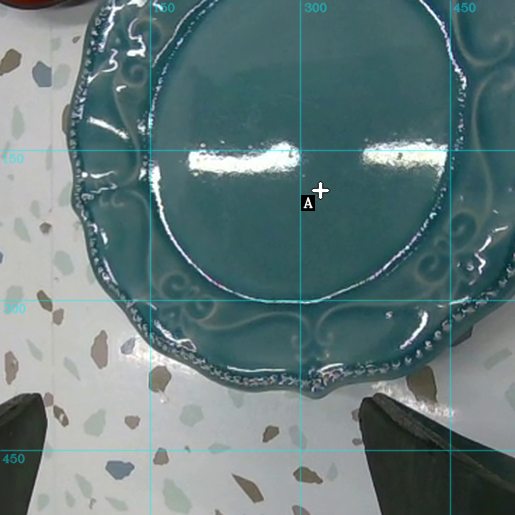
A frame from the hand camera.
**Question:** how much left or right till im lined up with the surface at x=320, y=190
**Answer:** 48mm to the right, more or less.

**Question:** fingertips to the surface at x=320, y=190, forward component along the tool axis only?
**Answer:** Estimated 105mm.

